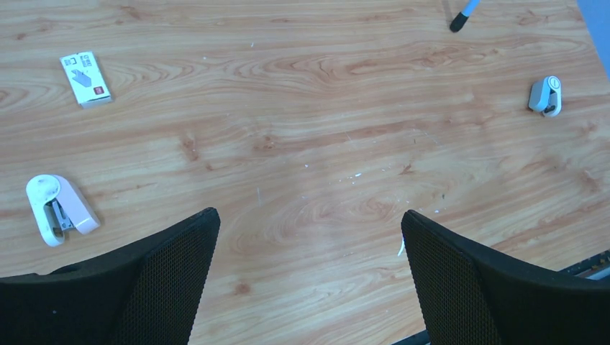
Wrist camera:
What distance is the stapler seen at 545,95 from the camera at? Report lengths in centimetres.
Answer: Around 50.8 centimetres.
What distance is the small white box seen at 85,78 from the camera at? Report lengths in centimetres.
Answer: Around 32.6 centimetres.
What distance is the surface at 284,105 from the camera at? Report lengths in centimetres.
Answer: Around 40.1 centimetres.
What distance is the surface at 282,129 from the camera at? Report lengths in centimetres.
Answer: Around 39.3 centimetres.
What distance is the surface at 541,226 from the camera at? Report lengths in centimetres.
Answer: Around 47.8 centimetres.
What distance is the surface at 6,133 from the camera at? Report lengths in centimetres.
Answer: Around 31.0 centimetres.
